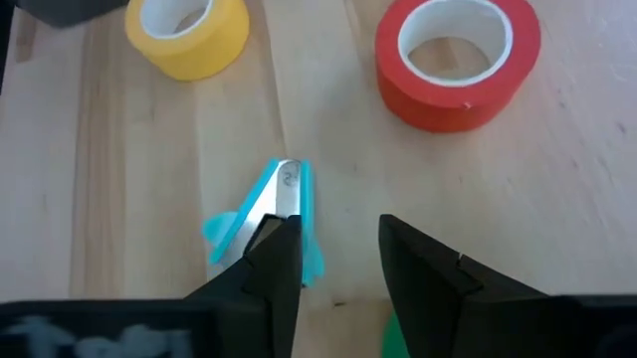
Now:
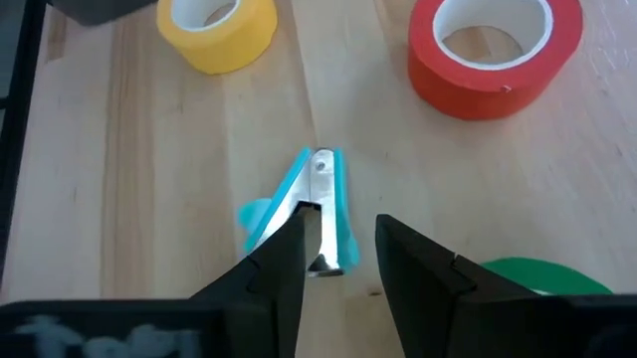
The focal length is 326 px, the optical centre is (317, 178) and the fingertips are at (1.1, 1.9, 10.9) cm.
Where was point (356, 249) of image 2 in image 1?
[321, 261]
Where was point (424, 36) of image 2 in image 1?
[389, 50]
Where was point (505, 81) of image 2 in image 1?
[465, 97]
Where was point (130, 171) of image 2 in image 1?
[101, 178]
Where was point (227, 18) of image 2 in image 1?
[197, 25]
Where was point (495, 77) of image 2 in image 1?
[456, 93]
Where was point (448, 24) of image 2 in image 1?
[415, 36]
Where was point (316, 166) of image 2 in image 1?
[283, 178]
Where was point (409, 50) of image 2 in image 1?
[376, 63]
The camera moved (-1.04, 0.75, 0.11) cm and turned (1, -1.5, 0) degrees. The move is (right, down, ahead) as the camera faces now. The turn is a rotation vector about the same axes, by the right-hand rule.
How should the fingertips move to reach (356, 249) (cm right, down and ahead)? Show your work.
Same point in image 1: (321, 261)
Lens distortion: small
Corrected for the turn = (321, 261) rotated by (-1, 1.5, 0) degrees = (330, 267)
Parallax in x = 330 - 356 = -26 px
Pixels from centre = 330 - 317 = 13 px
Depth = (focal length · move right - pixels from centre · move ahead) / parallax = (326 · (-1.04) - 13 · 0.11) / (-26) = (-339.04 - 1.43) / (-26) = -340.47 / (-26) = 13.1 cm
Right of the camera = (x - centre x) · depth / focal length = (356 - 317) · 13.1 / 326 = 1.6 cm
Down from the camera = (y - centre y) · depth / focal length = (249 - 178) · 13.1 / 326 = 2.9 cm
Offset = (right, down, depth) - fingertips = (1.6, 2.9, 13.1) - (1.1, 1.9, 10.9) = (0.5, 1.0, 2.2) cm
Would the fingertips close on that exact spot? no
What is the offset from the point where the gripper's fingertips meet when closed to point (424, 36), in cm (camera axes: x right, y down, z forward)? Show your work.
Same point in image 1: (389, 50)
Lens distortion: small
Corrected for the turn = (389, 50) rotated by (-1, 1.5, 0) degrees = (397, 56)
Parallax in x = 397 - 424 = -27 px
Pixels from centre = 397 - 317 = 80 px
Depth = (focal length · move right - pixels from centre · move ahead) / parallax = (326 · (-1.04) - 80 · 0.11) / (-27) = (-339.04 - 8.8) / (-27) = -347.84 / (-27) = 12.9 cm
Right of the camera = (x - centre x) · depth / focal length = (424 - 317) · 12.9 / 326 = 4.2 cm
Down from the camera = (y - centre y) · depth / focal length = (36 - 178) · 12.9 / 326 = -5.6 cm
Offset = (right, down, depth) - fingertips = (4.2, -5.6, 12.9) - (1.1, 1.9, 10.9) = (3.1, -7.5, 2.0) cm
Would the fingertips close on that exact spot? no
